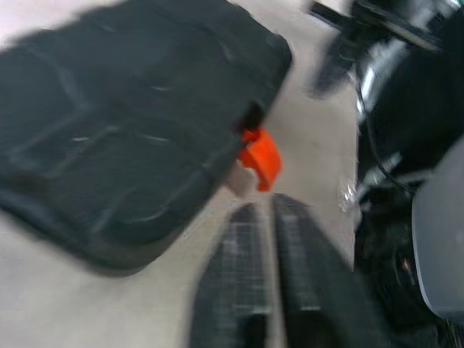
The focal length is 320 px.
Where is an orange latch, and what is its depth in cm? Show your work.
Location: (260, 155)
Endpoints: (244, 132), (275, 179)
Size in pixels = √((275 − 244)² + (179 − 132)²) = 56 px
True size ≈ 3.9 cm
Distance from the camera = focal length × true size / size in pixels = 320 × 3.9 / 56 = 22.3 cm
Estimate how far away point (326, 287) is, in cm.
6.1
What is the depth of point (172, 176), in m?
0.16
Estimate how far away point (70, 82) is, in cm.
16.3
